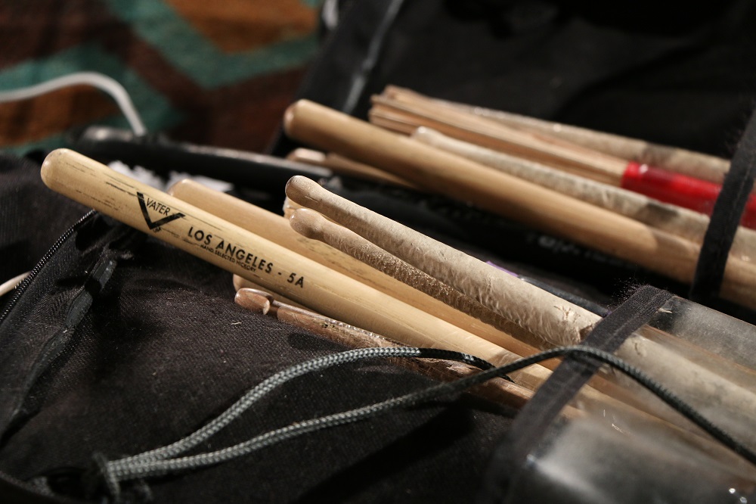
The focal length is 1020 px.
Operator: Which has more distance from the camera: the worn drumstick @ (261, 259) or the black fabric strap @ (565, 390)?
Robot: The worn drumstick
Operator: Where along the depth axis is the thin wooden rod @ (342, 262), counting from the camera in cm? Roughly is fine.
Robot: 39 centimetres
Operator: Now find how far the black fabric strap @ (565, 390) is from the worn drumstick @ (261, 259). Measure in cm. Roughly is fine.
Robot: 12 centimetres
